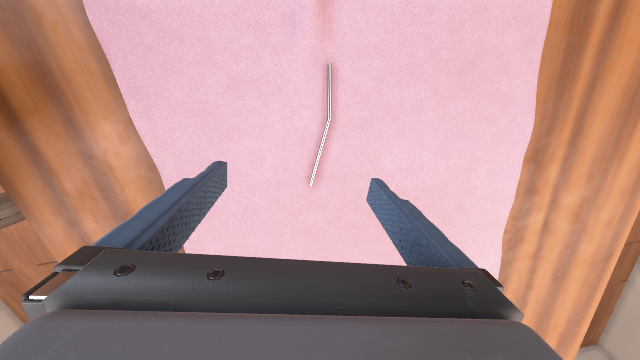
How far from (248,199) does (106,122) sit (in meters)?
0.22

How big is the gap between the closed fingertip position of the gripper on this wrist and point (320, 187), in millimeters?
173

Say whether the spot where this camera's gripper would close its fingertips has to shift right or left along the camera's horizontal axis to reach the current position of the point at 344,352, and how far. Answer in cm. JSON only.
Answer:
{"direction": "right", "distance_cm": 2.3}

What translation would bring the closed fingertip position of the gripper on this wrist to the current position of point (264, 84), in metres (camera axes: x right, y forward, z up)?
(-0.060, 0.108, 0.135)

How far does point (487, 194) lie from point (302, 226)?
341 millimetres

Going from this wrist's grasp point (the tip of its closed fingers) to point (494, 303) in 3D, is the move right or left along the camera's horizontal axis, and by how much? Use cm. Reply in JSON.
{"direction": "right", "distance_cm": 7.2}

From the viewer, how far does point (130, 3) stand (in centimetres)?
27.1

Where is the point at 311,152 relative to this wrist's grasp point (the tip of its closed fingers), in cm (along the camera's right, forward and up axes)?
(0.4, 14.9, 4.5)

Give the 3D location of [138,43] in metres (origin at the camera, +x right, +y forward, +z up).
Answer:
(-0.229, 0.286, 0.172)

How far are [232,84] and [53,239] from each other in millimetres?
401

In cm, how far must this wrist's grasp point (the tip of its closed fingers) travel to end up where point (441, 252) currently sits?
12.7

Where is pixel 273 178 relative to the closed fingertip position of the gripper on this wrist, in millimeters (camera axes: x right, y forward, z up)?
(-58, 159, 4)

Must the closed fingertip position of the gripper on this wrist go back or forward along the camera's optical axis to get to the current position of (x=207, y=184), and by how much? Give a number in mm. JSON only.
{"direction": "back", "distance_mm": 55}

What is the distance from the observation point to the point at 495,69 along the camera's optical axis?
33.3 cm

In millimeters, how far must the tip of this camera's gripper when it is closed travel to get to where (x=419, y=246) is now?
115

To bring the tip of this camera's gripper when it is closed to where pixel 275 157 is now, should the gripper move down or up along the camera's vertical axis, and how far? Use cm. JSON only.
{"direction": "up", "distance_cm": 3.7}

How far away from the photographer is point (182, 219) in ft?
0.39

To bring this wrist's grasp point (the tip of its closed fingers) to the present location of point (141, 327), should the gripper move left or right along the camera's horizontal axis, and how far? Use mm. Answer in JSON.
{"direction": "left", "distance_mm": 21}

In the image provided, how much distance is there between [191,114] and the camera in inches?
12.66

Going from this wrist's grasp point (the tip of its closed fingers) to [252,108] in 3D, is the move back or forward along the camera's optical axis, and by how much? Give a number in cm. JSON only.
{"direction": "forward", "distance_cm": 11.8}
